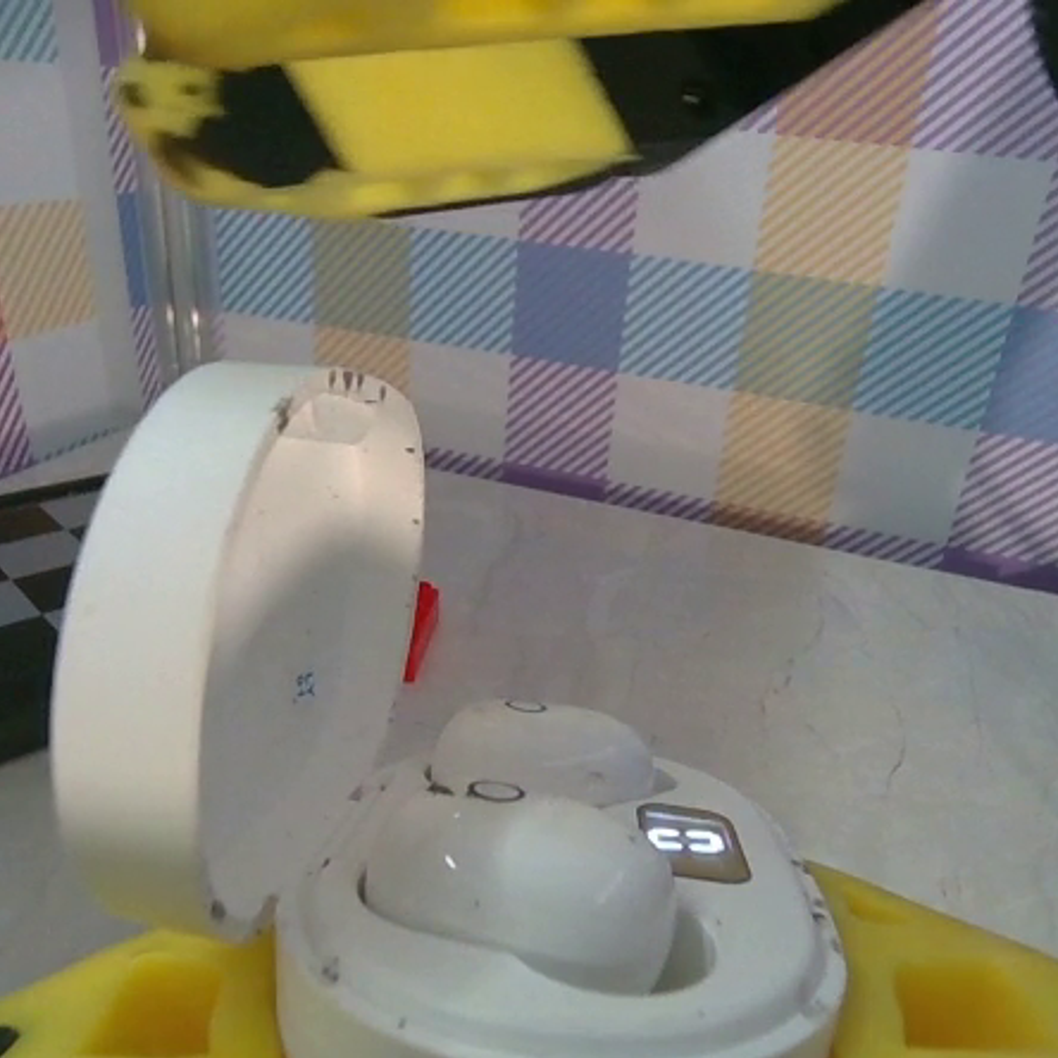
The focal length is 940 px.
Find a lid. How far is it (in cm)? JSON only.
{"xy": [163, 828], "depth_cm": 5.4}
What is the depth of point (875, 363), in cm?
66.1
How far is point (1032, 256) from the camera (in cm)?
60.4
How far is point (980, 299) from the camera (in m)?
0.623
